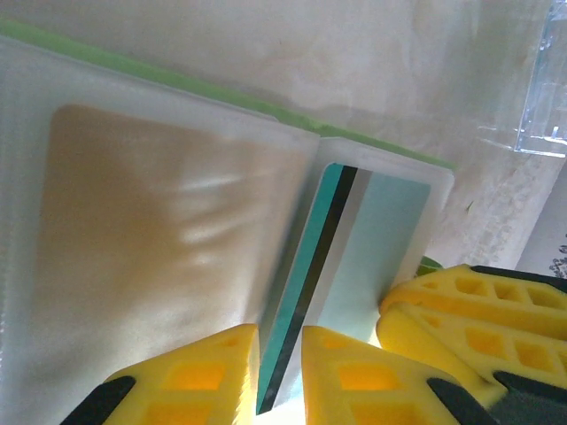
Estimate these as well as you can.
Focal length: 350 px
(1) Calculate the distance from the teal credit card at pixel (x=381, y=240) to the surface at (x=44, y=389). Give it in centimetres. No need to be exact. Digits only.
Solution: 10
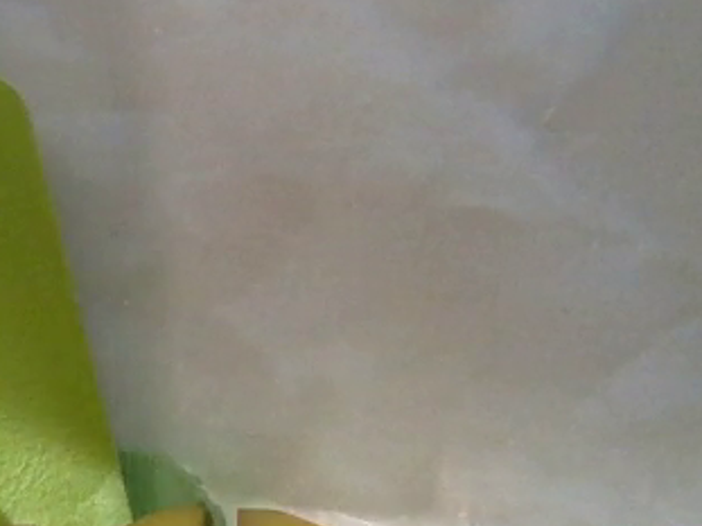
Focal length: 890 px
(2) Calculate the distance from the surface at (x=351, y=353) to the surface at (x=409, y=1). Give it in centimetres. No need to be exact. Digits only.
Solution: 4
